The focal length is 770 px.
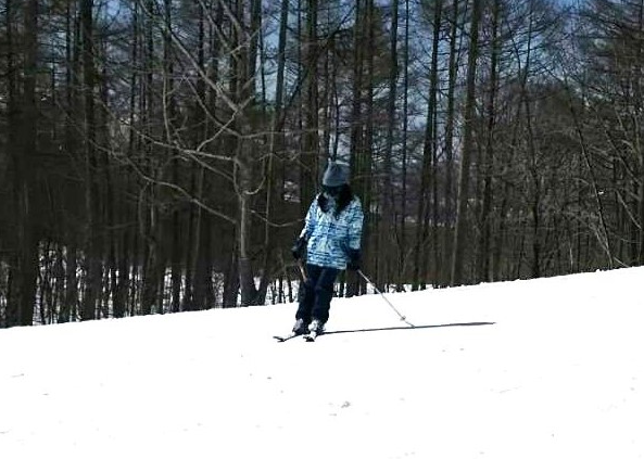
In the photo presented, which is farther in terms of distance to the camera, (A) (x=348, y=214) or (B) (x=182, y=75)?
(B) (x=182, y=75)

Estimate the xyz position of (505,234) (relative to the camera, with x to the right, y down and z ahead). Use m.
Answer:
(8.44, 0.26, 35.85)

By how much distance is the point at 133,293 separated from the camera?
29335mm

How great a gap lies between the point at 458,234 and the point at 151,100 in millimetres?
10535

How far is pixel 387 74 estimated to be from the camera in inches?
933

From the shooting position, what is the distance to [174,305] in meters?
26.3

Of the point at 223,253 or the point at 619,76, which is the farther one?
the point at 223,253

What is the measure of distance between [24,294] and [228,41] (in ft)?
25.3

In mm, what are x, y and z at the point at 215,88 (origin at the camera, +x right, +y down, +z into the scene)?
(-1892, -2501, 13781)

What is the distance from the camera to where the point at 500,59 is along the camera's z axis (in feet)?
76.8

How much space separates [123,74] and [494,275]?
831 inches

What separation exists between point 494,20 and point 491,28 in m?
0.27

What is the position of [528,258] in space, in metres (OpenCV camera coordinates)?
(9.76, 1.40, 36.84)

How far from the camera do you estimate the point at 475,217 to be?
2734 centimetres

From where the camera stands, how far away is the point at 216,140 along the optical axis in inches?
848

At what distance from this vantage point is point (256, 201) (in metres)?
23.3

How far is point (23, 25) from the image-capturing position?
61.8 ft

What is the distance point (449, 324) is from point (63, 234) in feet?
81.3

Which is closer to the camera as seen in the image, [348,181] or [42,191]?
[348,181]

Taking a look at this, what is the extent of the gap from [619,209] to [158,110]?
18.0m

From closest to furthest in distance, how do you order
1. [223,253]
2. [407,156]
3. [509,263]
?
[407,156], [223,253], [509,263]

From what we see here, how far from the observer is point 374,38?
22578 millimetres

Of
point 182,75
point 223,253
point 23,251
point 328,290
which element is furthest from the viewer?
point 223,253
